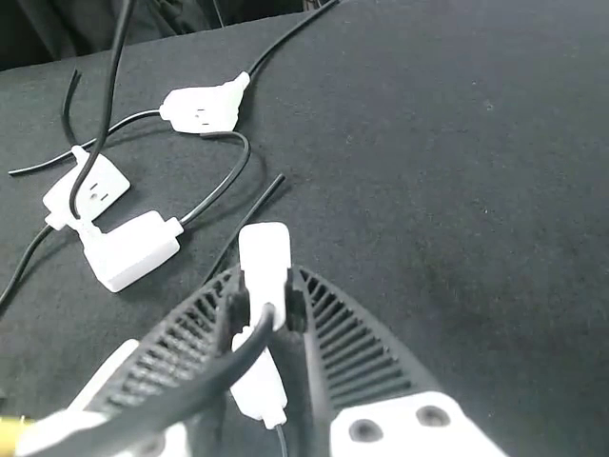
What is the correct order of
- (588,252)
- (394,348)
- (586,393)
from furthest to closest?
1. (588,252)
2. (586,393)
3. (394,348)

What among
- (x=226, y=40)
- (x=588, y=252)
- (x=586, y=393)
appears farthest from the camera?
(x=226, y=40)

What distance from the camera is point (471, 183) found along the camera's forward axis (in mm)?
259

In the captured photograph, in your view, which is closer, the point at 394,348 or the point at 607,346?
the point at 394,348

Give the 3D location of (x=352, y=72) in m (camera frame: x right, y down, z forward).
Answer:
(0.041, -0.115, 0.336)

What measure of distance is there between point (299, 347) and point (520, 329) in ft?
0.353

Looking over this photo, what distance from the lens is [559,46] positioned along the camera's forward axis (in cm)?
31.2

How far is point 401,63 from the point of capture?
0.332m

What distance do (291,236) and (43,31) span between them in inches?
15.28

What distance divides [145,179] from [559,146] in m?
0.273

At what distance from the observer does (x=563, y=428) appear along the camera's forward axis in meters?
0.182

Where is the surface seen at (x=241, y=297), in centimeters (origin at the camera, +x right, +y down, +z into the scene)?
(-1.6, 2.0, 11.7)

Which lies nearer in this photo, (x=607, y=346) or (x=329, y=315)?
(x=329, y=315)

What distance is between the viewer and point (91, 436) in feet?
0.226

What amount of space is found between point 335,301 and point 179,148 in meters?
0.243

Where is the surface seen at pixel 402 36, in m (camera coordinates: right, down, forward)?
(0.084, -0.149, 0.350)

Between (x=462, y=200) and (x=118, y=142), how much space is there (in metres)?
0.256

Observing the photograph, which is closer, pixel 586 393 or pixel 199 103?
pixel 586 393

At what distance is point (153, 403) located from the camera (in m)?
0.078

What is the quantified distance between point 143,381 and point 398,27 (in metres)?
0.352

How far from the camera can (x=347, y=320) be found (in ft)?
0.345

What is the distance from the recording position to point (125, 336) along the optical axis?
24.3 cm

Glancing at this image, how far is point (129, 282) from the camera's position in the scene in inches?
10.22
